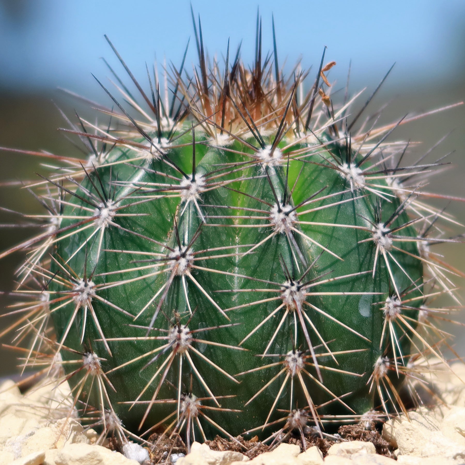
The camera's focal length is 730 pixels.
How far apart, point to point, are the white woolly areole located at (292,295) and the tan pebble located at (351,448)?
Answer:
around 4.2 cm
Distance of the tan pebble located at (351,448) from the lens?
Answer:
around 18.8 cm
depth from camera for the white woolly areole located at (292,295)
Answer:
around 18.9 cm
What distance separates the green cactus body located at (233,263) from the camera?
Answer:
around 19.4 cm
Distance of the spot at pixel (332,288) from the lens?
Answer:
around 19.5 cm
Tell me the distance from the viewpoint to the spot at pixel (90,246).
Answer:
around 20.5 cm
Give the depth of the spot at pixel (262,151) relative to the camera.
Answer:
around 20.2 cm
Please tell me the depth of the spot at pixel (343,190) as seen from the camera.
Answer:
around 20.5 cm
